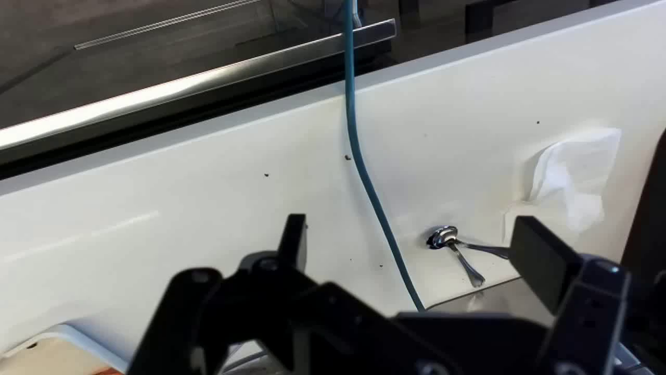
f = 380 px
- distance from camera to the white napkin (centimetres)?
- I'd say 51.1 cm.
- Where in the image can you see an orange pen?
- No orange pen in view, so I can't say.
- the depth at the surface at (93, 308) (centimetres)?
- It's about 42.0 cm away.
